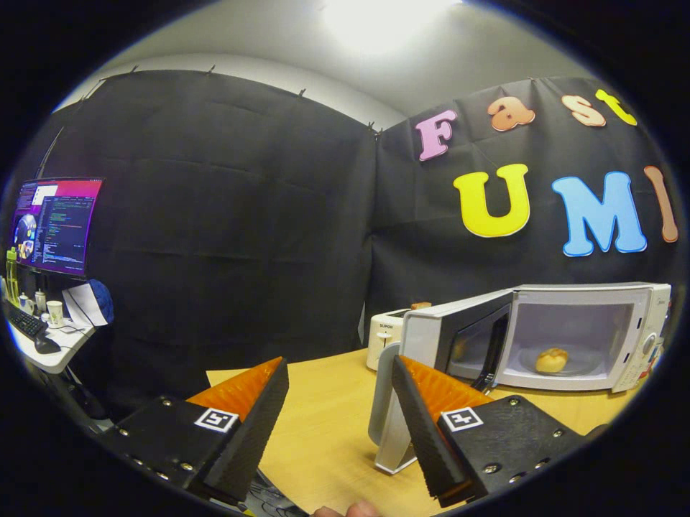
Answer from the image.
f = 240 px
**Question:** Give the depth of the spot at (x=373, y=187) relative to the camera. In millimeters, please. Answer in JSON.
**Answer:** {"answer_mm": 1139}

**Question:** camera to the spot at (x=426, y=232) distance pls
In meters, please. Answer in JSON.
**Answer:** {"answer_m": 0.90}

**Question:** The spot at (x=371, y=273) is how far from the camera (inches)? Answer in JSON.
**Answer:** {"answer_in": 43}

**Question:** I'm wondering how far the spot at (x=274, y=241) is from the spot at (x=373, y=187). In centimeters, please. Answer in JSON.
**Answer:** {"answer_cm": 60}

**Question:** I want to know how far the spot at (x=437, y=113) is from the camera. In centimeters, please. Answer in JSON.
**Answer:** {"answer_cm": 91}

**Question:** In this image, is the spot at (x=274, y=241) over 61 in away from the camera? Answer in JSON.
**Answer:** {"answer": false}

